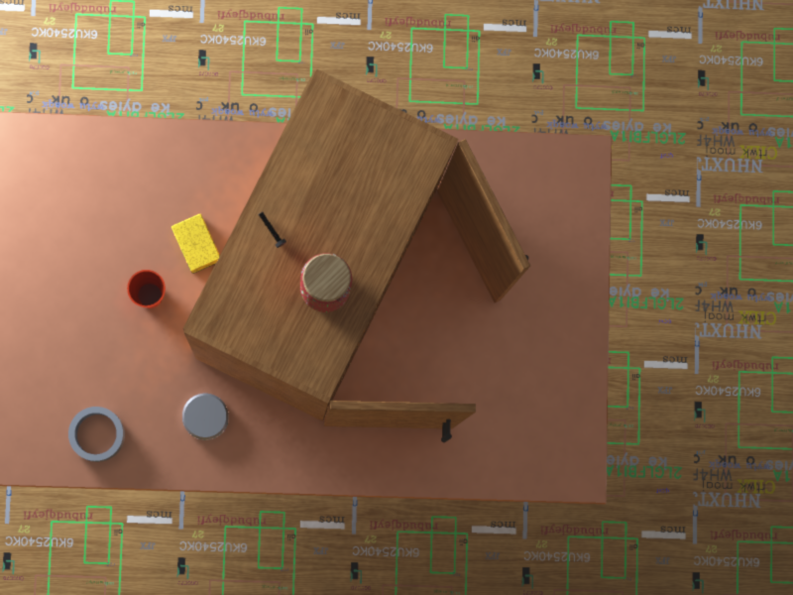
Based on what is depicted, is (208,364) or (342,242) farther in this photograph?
(208,364)

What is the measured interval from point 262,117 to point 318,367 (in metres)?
1.293

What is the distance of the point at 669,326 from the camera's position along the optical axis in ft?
14.885

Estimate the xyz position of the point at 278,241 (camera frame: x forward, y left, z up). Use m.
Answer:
(3.377, 0.194, 0.092)

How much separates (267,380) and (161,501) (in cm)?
100.9

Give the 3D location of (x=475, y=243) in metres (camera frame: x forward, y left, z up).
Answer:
(3.755, -0.143, 0.098)

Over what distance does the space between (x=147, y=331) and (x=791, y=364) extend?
4.952ft

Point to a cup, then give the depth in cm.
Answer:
[146, 289], 384.1 cm

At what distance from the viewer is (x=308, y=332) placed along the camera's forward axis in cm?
337.4

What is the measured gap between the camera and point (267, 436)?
3.825 m

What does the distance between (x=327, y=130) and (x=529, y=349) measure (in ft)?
2.270

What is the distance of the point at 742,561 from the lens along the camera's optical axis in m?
4.483

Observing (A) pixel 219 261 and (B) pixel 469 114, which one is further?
(B) pixel 469 114

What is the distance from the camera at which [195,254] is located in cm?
382.3

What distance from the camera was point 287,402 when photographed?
3.781 m

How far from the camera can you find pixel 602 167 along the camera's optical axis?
3.921 meters

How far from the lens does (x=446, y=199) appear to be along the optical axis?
3.834 metres

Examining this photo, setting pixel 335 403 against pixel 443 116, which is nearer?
pixel 335 403
